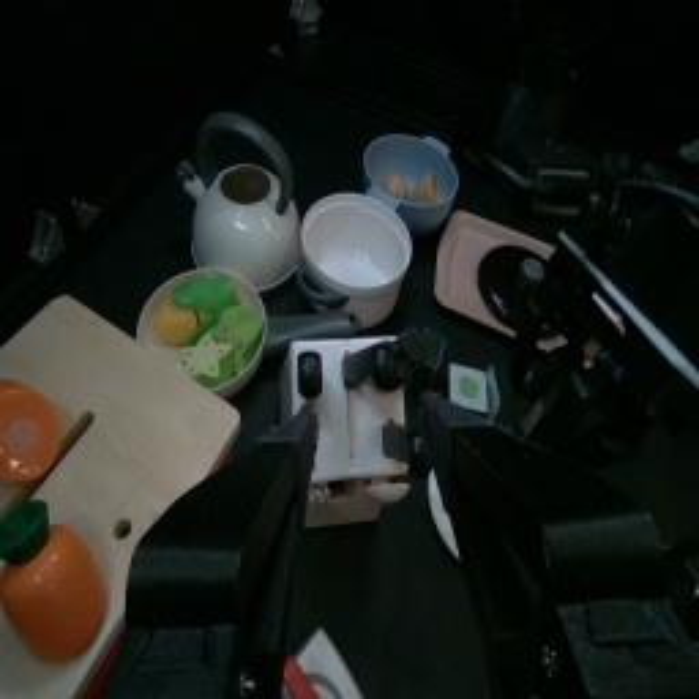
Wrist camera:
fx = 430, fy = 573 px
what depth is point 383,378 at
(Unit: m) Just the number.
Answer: 0.213
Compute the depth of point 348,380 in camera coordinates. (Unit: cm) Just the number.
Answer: 24.3
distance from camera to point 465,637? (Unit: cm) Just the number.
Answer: 30.7
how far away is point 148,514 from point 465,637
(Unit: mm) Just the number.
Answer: 226
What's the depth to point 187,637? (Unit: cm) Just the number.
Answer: 6.9
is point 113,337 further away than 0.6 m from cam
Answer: nope
